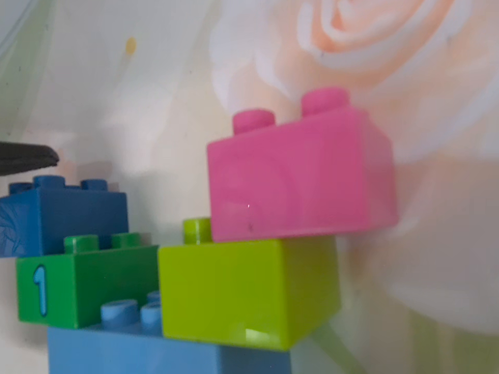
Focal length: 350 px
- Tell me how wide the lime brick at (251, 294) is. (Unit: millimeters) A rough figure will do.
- 20 mm
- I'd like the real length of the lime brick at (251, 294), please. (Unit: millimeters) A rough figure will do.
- 43 mm
